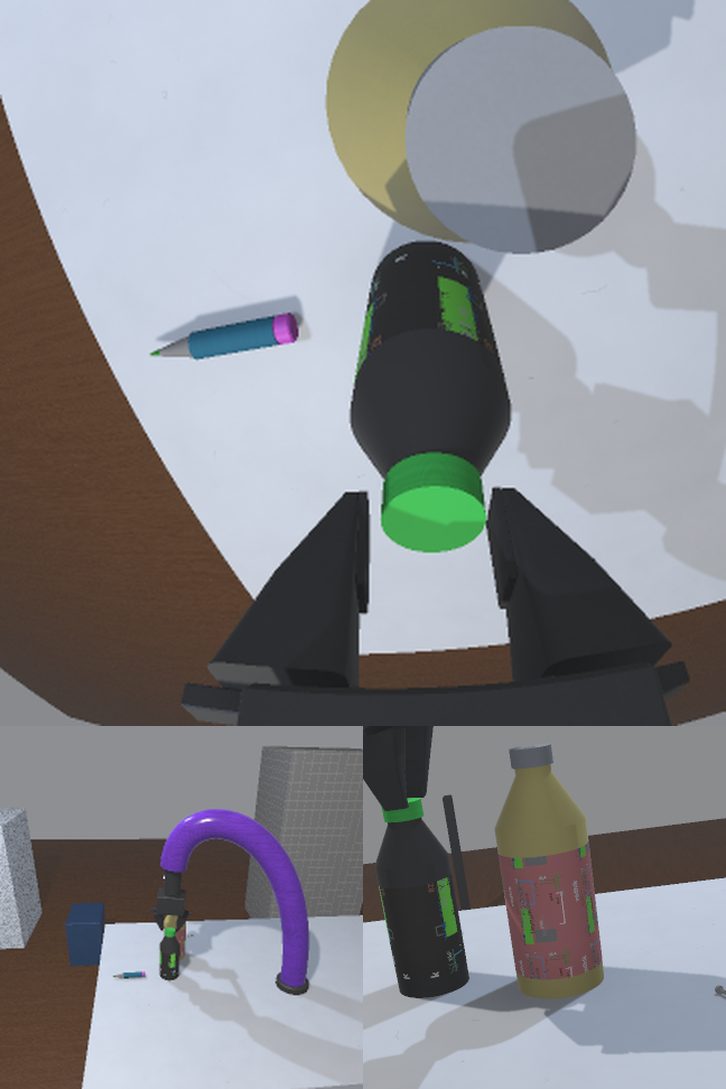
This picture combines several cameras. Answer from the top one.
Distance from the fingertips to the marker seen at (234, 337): 16.6 centimetres.
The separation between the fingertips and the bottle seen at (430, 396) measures 3.4 centimetres.
